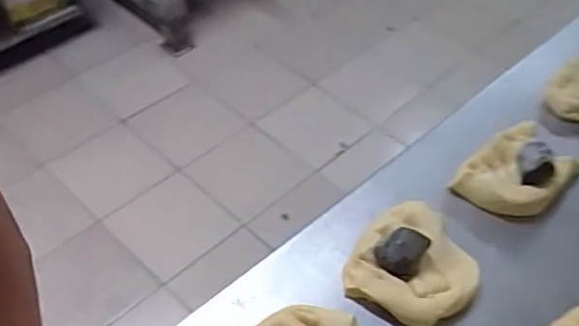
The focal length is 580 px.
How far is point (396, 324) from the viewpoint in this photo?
22.67 inches

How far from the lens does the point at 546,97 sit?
0.815 metres

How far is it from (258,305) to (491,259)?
0.269 meters

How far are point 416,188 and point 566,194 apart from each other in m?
0.190

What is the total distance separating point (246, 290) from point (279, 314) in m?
0.051

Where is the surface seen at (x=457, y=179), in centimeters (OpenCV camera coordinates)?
(20.3, 2.0, 68.7)

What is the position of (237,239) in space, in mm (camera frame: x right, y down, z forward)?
(-144, 220, 1664)

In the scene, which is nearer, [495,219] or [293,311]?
[293,311]

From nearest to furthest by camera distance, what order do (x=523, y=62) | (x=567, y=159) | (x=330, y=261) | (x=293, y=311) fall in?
(x=293, y=311) < (x=330, y=261) < (x=567, y=159) < (x=523, y=62)

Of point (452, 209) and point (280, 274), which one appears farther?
point (452, 209)

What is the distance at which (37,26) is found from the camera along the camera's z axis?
2.169m

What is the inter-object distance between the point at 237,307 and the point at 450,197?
0.288m

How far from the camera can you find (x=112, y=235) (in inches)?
64.96

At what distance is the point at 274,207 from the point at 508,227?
1.078m

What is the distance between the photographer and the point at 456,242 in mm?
658

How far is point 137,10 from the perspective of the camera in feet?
7.511

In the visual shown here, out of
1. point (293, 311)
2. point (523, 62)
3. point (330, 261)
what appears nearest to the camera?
point (293, 311)

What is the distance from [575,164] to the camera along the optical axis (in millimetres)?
704

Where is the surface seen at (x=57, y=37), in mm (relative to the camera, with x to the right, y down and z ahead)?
(-854, -459, 2298)

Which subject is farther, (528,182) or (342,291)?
(528,182)

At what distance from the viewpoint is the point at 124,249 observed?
1.633 meters

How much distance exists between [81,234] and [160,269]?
23.8 centimetres

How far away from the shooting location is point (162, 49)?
2222 mm
